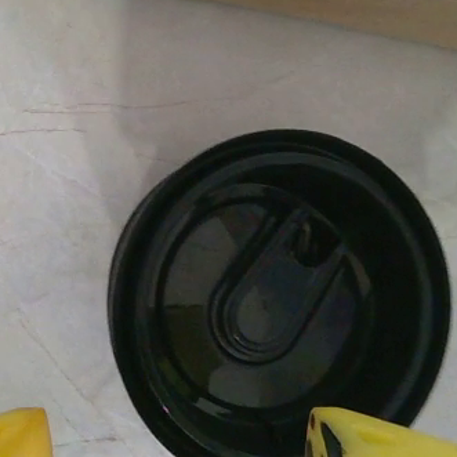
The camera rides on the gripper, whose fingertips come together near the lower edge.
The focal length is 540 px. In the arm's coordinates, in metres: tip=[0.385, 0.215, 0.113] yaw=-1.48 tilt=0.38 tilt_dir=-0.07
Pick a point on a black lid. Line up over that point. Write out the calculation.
Black lid: pixel (280, 307)
Going straight down, the gripper lands at: (164, 344)
Offset right in the picture ≈ 0.036 m
Offset up in the picture ≈ 0.006 m
Picture right, in the arm's axes = (cos(yaw), sin(yaw)) = (cos(-1.48), sin(-1.48)) = (0.091, -0.996)
Picture up, in the arm's axes = (-sin(yaw), cos(yaw)) = (0.996, 0.091)
Move = offset right × picture right + offset up × picture up = 0.036 × (0.091, -0.996) + 0.006 × (0.996, 0.091) = (0.009, -0.035) m
Goal = tip + move = (0.385, 0.215) + (0.009, -0.035) = (0.394, 0.180) m
Distance to move = √(0.009² + (-0.035)²) = 0.036 m
Already lined up (within 0.02 m)? 0.036 ≥ 0.02, so no
